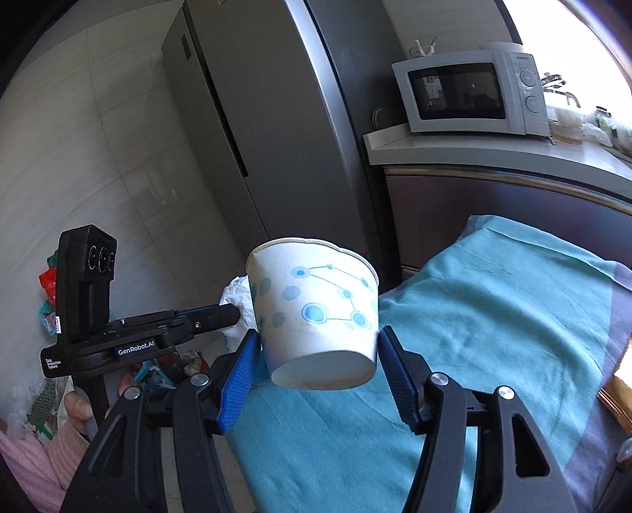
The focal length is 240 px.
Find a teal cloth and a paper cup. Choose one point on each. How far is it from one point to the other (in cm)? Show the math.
Teal cloth: pixel (512, 307), depth ~ 17.7 cm
Paper cup: pixel (315, 291), depth ~ 11.2 cm
Gap across the image ~ 19.1 cm
Depth gap = 17.7 - 11.2 = 6.5 cm
Straight-line distance = sqrt(gap across the image**2 + depth gap**2) = sqrt(19.1**2 + 6.5**2) = 20.2 cm
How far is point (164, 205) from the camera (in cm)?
106.9
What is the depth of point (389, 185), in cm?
61.0
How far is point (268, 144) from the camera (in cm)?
68.8
